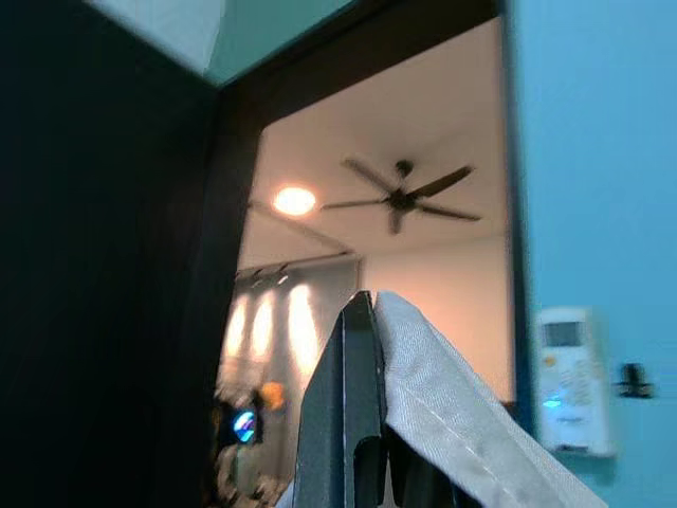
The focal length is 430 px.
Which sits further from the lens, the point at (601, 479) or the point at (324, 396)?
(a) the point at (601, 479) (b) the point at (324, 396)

a

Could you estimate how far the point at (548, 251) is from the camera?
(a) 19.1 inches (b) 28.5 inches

a

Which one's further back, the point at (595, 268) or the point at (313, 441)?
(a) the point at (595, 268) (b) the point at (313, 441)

a

